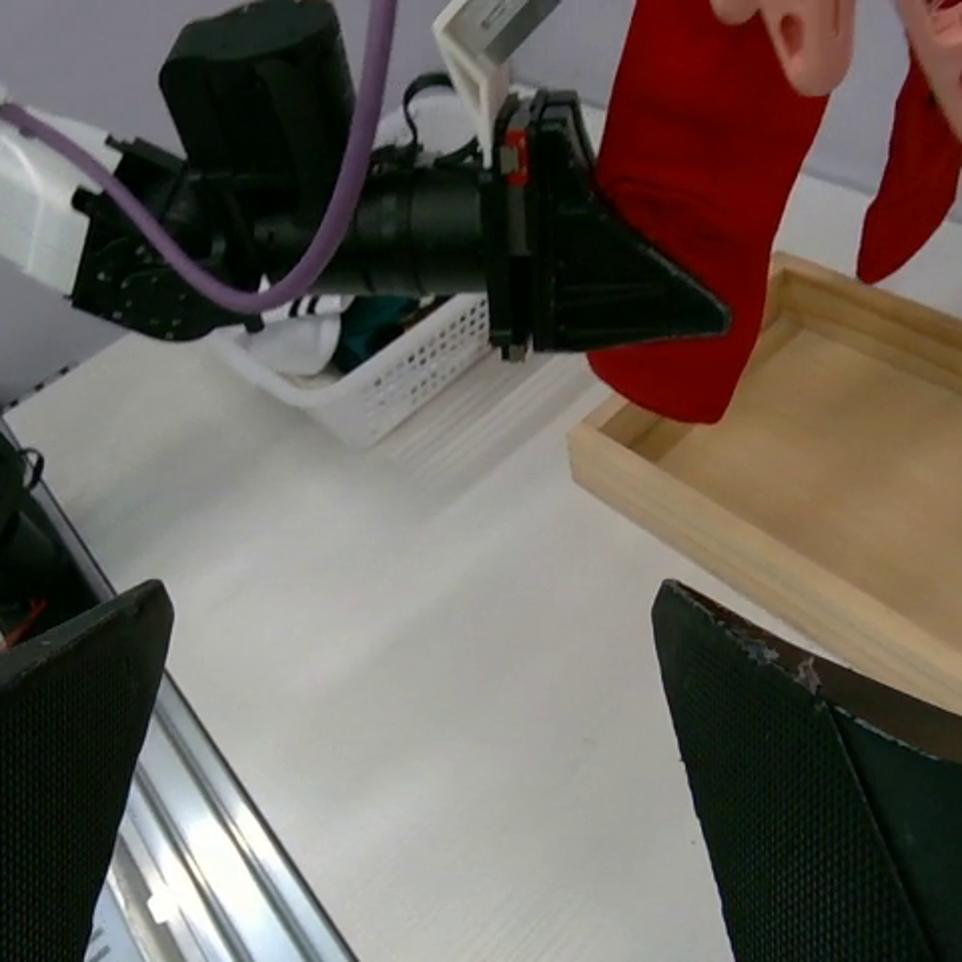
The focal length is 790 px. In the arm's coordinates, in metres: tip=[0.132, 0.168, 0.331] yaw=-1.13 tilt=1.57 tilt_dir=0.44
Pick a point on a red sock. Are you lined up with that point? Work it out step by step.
Red sock: pixel (700, 181)
Going straight down, the gripper lands at: (548, 933)
Offset right in the picture ≈ 0.103 m
Offset up in the picture ≈ 0.212 m
Picture right, in the arm's axes = (cos(yaw), sin(yaw)) = (cos(-1.13), sin(-1.13)) = (0.427, -0.904)
Picture up, in the arm's axes = (-sin(yaw), cos(yaw)) = (0.904, 0.427)
Move = offset right * picture right + offset up * picture up = 0.103 * (0.427, -0.904) + 0.212 * (0.904, 0.427) = (0.236, -0.003) m
Goal = tip + move = (0.132, 0.168) + (0.236, -0.003) = (0.368, 0.165) m
Distance to move = sqrt(0.236^2 + (-0.003)^2) = 0.236 m
Lined up (within 0.02 m)? 0.236 >= 0.02, so no
